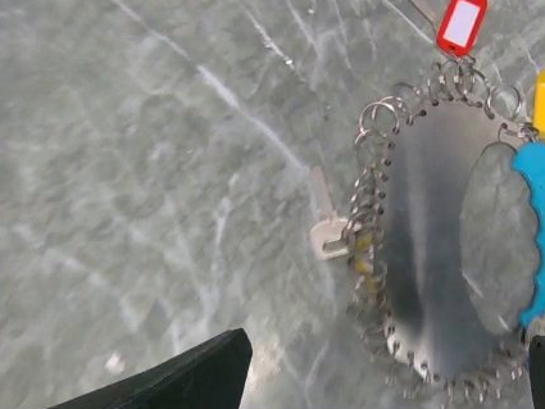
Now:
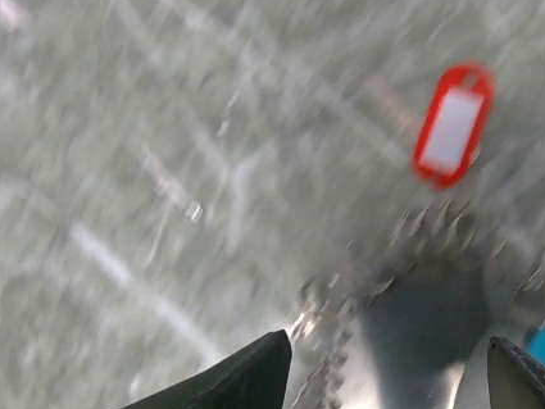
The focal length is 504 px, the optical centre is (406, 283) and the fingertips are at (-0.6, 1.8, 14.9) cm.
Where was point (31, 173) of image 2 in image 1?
[172, 29]
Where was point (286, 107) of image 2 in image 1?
[353, 2]
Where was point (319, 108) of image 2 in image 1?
[376, 4]
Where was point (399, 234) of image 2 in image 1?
[427, 84]
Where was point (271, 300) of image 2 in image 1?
[337, 125]
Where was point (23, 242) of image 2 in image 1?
[161, 74]
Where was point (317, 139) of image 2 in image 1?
[373, 23]
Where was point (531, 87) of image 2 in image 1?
[510, 4]
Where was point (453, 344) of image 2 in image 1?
[462, 156]
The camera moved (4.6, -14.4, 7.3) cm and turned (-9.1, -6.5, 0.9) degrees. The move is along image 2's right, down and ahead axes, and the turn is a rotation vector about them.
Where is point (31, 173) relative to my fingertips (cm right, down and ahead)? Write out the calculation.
In image 1: (172, 29)
Lens distortion: small
Without the rotation = (172, 29) rotated by (9.1, 6.5, -0.9) degrees = (215, -62)
Parallax in y = -62 - 173 = -235 px
Pixels from centre = -62 - 283 = -345 px
Depth = (focal length * move down - pixels from centre * move ahead) / parallax = (504 * (-14.4) - (-345) * 7.3) / (-235) = (-7257.6 - (-2518.5)) / (-235) = -4739.1 / (-235) = 20.2 cm
Right of the camera: about -15.3 cm
Down from the camera: about -4.5 cm
Offset = (right, down, depth) - fingertips = (-15.3, -4.5, 20.2) - (-0.6, 1.8, 14.9) = (-14.7, -6.3, 5.3) cm
Would closing now pinch that exact spot? no
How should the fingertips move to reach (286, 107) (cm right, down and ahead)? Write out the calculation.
In image 1: (353, 2)
Lens distortion: small
Without the rotation = (353, 2) rotated by (9.1, 6.5, -0.9) degrees = (402, -111)
Parallax in y = -111 - 107 = -218 px
Pixels from centre = -111 - 283 = -394 px
Depth = (focal length * move down - pixels from centre * move ahead) / parallax = (504 * (-14.4) - (-394) * 7.3) / (-218) = (-7257.6 - (-2876.2)) / (-218) = -4381.4 / (-218) = 20.1 cm
Right of the camera = (x - centre x) * depth / focal length = (286 - 406) * 20.1 / 504 = -4.8 cm
Down from the camera = (y - centre y) * depth / focal length = (107 - 283) * 20.1 / 504 = -7.0 cm
Offset = (right, down, depth) - fingertips = (-4.8, -7.0, 20.1) - (-0.6, 1.8, 14.9) = (-4.2, -8.8, 5.2) cm
Would closing now pinch that exact spot? no
